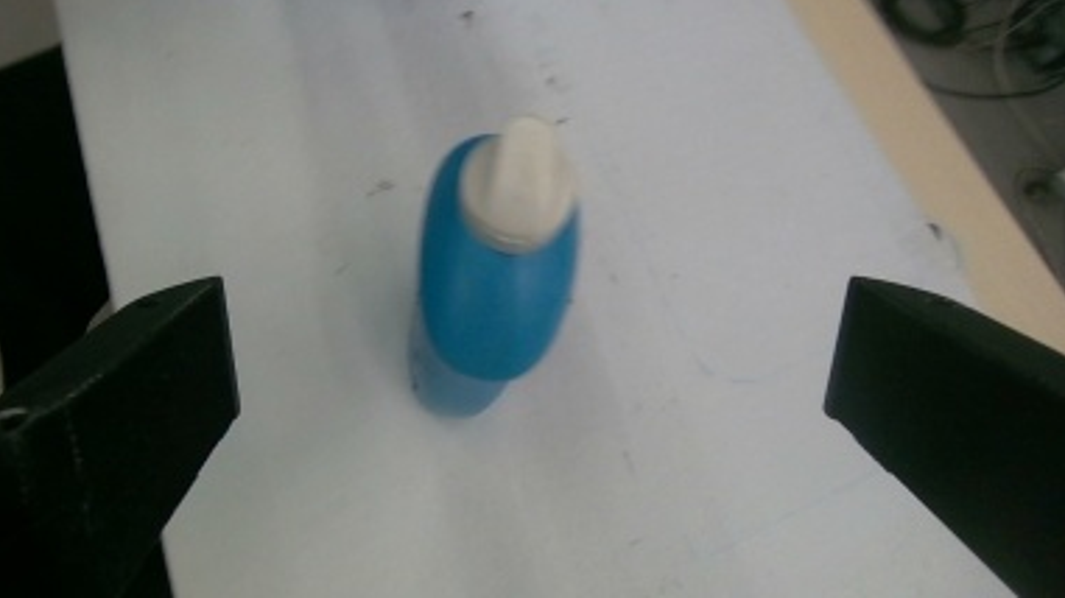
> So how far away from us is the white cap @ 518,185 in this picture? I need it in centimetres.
Maybe 16 centimetres.
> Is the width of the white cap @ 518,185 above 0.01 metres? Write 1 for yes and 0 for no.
1
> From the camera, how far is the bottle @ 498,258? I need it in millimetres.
181 millimetres from the camera.
